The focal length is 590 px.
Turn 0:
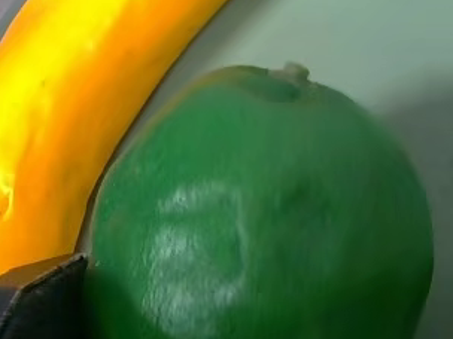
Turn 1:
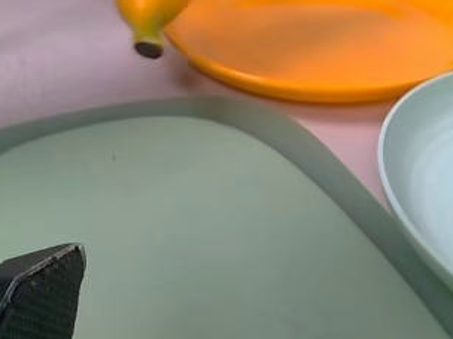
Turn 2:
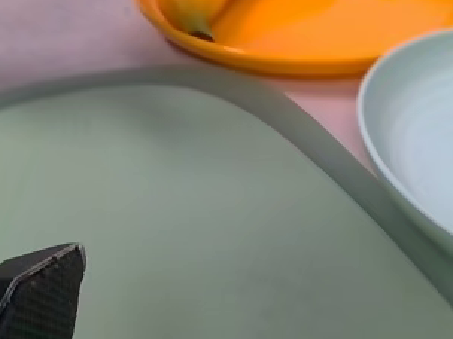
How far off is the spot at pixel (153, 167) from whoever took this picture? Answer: The spot at pixel (153, 167) sits 10.1 inches from the camera.
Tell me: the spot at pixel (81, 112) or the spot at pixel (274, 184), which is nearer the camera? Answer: Comparing the spot at pixel (81, 112) and the spot at pixel (274, 184), the smaller distance from the camera belongs to the spot at pixel (274, 184).
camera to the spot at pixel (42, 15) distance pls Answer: The spot at pixel (42, 15) appears at a camera distance of 15.3 inches.
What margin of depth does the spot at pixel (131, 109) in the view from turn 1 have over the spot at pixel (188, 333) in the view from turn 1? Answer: The extra depth of the spot at pixel (131, 109) in the view from turn 1 over the spot at pixel (188, 333) in the view from turn 1 is 4.5 inches.
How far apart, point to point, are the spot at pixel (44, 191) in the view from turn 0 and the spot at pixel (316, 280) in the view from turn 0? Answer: The estimated distance from the spot at pixel (316, 280) in the view from turn 0 to the spot at pixel (44, 191) in the view from turn 0 is 3.1 inches.
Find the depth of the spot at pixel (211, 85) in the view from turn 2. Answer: Measured from the camera, the spot at pixel (211, 85) in the view from turn 2 is 12.2 inches away.
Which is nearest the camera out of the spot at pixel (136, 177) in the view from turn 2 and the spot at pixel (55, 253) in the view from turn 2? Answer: Of the spot at pixel (136, 177) in the view from turn 2 and the spot at pixel (55, 253) in the view from turn 2, the one in front from the camera's view is the spot at pixel (55, 253) in the view from turn 2.
